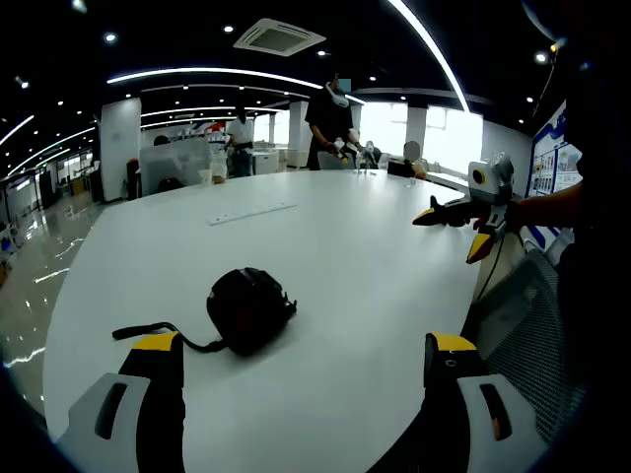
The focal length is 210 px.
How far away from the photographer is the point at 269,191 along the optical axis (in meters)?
0.855

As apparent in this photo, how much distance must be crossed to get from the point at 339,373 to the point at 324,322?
0.079m

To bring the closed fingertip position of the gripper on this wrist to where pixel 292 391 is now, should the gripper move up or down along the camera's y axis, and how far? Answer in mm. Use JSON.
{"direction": "down", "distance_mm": 99}

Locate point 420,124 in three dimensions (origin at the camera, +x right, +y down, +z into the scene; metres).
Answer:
(2.801, -2.931, 4.194)

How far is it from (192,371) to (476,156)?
5.368 metres

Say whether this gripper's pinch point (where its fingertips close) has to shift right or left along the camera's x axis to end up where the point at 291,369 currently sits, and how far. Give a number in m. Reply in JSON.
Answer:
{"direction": "left", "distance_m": 0.025}

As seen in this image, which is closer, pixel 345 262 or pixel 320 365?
pixel 320 365

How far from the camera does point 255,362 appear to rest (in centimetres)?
20.2

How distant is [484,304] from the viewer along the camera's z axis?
0.887 ft

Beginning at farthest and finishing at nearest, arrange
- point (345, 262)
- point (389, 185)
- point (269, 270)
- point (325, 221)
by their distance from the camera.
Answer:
point (389, 185) > point (325, 221) > point (345, 262) > point (269, 270)

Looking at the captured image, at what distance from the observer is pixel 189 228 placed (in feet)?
1.628

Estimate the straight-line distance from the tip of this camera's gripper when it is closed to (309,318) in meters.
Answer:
0.161

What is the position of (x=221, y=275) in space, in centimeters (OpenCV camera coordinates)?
(-15.5, 6.3, 33.6)

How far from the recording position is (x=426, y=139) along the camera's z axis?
13.860ft

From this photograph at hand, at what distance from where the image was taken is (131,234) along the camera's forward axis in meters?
0.442

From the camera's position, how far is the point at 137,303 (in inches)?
9.44

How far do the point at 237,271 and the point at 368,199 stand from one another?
2.424ft

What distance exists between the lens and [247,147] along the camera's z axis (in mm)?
2720

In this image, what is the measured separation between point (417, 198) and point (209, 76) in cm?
524.6

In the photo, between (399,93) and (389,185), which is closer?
(389,185)

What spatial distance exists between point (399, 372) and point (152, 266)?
45.8cm

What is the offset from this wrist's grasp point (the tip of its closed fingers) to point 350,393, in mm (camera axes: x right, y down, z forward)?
(38, 104, 57)

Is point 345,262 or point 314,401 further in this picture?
point 345,262

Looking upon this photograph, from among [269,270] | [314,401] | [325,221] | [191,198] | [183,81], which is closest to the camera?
[314,401]

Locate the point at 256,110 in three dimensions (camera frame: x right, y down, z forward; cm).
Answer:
(-168.0, -401.4, 546.4)

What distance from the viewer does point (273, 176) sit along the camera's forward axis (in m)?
1.173

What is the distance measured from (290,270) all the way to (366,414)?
265 mm
